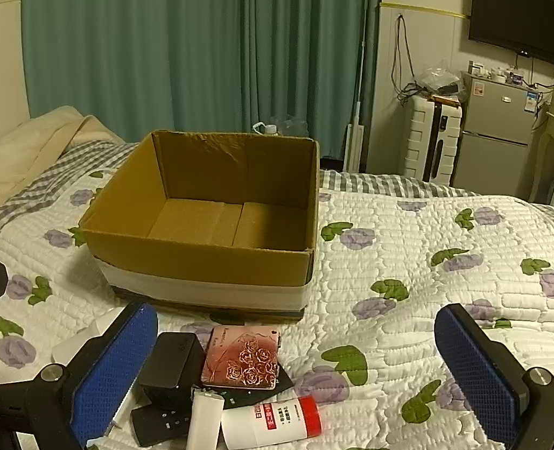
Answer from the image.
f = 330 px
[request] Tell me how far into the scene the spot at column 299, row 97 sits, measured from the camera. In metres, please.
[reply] ~2.086 m
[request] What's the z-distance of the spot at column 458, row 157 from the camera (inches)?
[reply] ~59.4 in
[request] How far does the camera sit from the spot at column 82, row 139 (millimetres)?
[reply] ~689 mm
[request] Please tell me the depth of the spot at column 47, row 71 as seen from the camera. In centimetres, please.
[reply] ~85.7 cm
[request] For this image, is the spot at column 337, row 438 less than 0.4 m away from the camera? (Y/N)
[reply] Y
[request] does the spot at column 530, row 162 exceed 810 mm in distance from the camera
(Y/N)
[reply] Y
